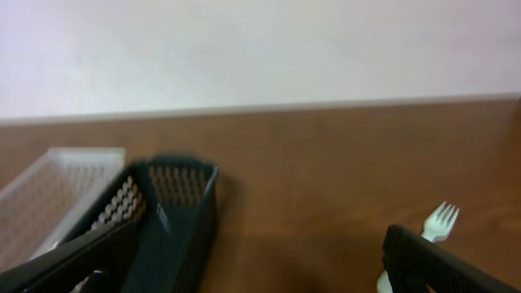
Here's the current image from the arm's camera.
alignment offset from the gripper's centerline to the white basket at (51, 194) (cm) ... 31.2 to the left, then 15.9 down
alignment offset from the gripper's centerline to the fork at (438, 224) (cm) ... 22.6 to the right, then 15.6 down
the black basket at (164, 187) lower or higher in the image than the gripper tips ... higher
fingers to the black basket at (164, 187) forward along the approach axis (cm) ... 23.8
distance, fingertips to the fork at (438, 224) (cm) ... 33.3
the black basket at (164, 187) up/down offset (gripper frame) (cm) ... 13.6 down
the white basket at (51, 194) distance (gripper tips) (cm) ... 43.2
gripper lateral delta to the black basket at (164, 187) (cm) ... 13.3 to the left
